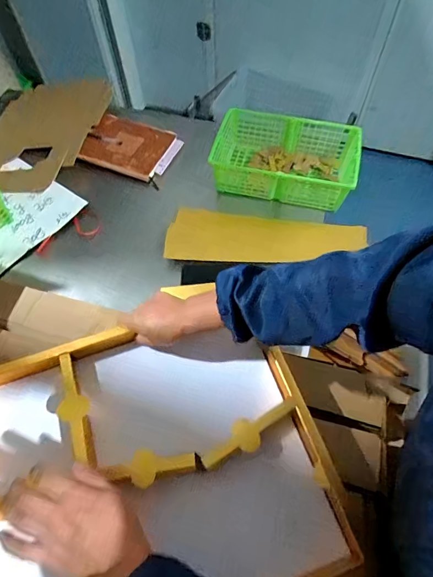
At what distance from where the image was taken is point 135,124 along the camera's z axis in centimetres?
98.0

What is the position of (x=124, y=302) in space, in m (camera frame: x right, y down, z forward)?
(-0.198, 0.030, 0.765)

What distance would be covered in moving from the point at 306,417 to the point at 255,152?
2.369ft

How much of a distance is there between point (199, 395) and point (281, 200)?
1.751ft

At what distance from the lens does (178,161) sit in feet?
3.054

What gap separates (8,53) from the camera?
1908 mm

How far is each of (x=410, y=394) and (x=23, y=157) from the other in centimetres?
105.5

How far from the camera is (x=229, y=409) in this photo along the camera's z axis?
53.1 centimetres

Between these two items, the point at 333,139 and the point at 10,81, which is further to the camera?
the point at 10,81

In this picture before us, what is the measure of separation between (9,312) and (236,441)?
470 mm

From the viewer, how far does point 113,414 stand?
531mm

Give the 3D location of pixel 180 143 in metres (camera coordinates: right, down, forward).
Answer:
(-0.093, -0.382, 0.938)

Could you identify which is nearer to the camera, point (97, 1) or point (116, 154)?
point (116, 154)

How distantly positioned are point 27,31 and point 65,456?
213.9 cm

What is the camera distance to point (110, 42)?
1.745 meters

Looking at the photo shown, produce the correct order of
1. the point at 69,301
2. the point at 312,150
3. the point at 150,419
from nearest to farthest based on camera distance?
1. the point at 150,419
2. the point at 69,301
3. the point at 312,150

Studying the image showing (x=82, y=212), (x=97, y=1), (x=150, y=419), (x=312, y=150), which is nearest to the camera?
(x=150, y=419)

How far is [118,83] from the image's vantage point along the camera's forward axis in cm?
188.9

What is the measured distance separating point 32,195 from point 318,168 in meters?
0.732

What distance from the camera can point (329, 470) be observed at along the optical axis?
17.25 inches

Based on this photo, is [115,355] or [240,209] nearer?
[115,355]

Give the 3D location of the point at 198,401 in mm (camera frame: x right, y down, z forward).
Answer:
(-28, 171, 542)

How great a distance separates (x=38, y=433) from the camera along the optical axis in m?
0.506
